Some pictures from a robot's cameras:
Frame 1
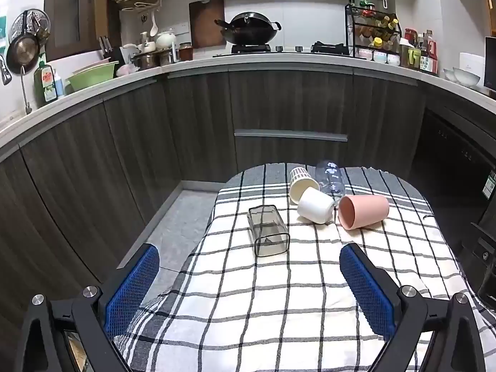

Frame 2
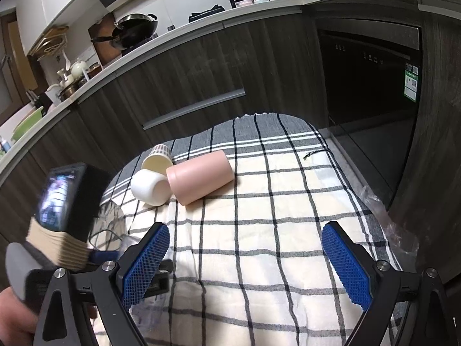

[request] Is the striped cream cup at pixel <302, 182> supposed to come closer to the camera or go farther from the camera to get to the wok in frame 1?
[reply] Farther.
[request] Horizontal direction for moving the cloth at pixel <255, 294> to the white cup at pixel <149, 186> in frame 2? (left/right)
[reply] Left.
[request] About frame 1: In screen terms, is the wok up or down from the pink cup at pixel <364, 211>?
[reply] Up.
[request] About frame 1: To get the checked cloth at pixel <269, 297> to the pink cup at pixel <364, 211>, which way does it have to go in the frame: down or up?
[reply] Up.
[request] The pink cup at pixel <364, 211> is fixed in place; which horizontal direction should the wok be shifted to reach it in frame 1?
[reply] Right.
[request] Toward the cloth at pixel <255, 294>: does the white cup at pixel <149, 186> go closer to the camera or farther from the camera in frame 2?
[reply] Closer.
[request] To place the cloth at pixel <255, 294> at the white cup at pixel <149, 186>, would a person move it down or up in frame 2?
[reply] Up.
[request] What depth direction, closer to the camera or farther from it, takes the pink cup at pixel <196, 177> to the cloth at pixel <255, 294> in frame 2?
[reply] Closer.
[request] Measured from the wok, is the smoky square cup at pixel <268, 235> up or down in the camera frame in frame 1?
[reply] Down.
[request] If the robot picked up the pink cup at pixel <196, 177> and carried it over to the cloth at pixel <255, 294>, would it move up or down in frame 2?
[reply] Down.
